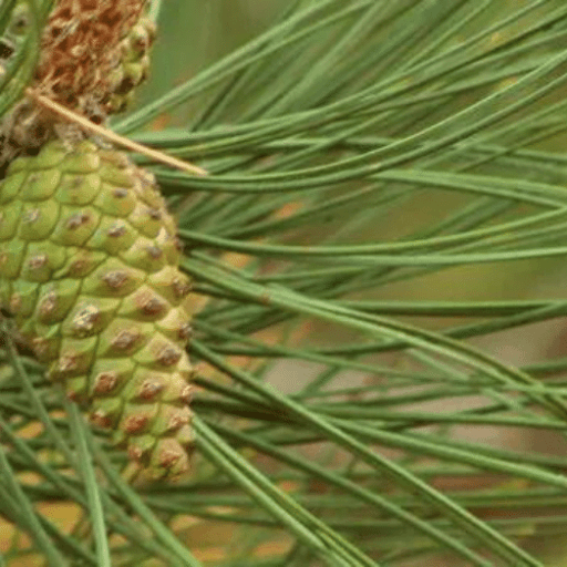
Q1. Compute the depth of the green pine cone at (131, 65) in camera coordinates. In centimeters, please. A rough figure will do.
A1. 51

